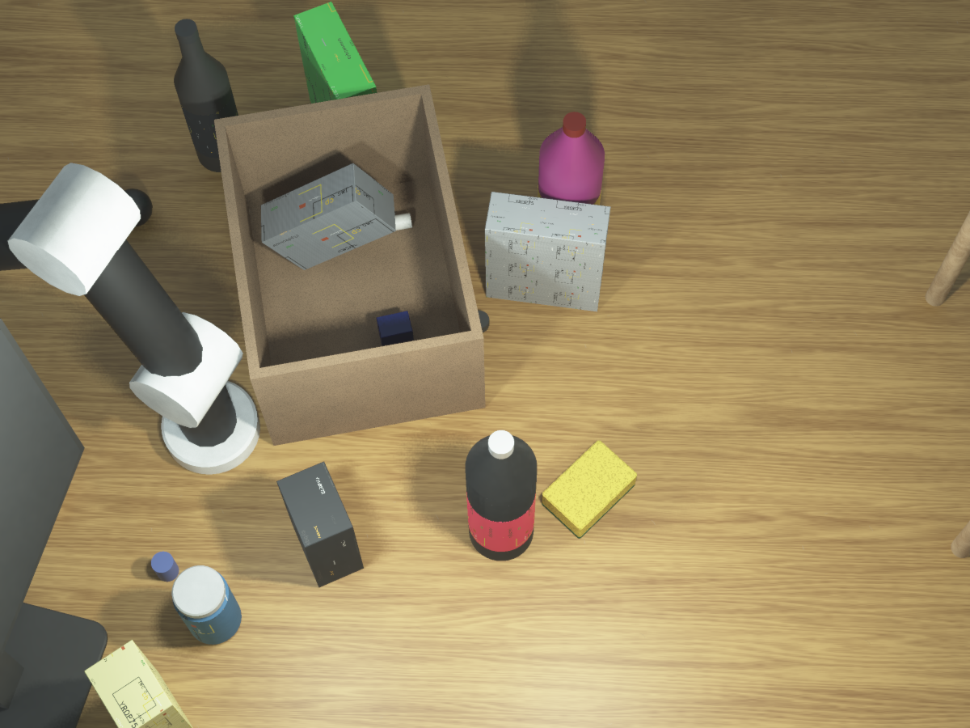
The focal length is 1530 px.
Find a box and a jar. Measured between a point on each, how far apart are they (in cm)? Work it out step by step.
Box: at (321, 523), depth ~ 190.7 cm
Jar: at (206, 604), depth ~ 190.2 cm
Difference in the image plane ~ 17.3 cm
Depth difference = 190.7 - 190.2 = 0.5 cm
Total distance = sqrt(difference in the image plane**2 + depth difference**2) = sqrt(17.3**2 + 0.5**2) = 17.3 cm
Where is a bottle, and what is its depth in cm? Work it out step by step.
Location: (501, 496)
Opposite edges: (466, 495), (535, 495)
Size in the image = 535 - 466 = 69 px
Actual size ~ 8.4 cm
Distance = focal length * actual size / size in the image = 1530 * 8.4 / 69 = 186.3 cm
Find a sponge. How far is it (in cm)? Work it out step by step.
Location: (588, 488)
Opposite edges: (558, 519), (619, 458)
Size in the image = sqrt((619 - 558)**2 + (519 - 458)**2) = 86 px
Actual size ~ 11.9 cm
Distance = focal length * actual size / size in the image = 1530 * 11.9 / 86 = 211.7 cm
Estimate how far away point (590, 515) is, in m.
2.043
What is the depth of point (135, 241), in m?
2.277
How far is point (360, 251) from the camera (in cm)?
226.2
